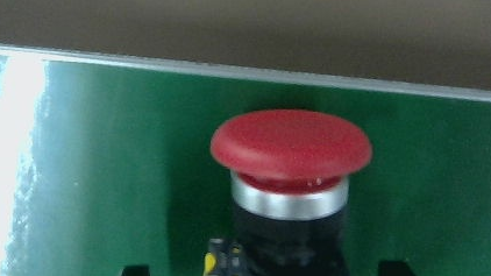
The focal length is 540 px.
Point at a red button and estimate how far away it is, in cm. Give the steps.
Position in the image: (278, 144)
Opposite edges: (211, 145), (370, 145)
Span in the image = 370 - 211 = 159 px
Physical span ~ 4.2 cm
Depth = focal length * physical span / span in the image = 540 * 4.2 / 159 = 14.3 cm
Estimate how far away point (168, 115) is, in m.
0.16
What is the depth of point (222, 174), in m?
0.16
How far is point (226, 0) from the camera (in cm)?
22.2
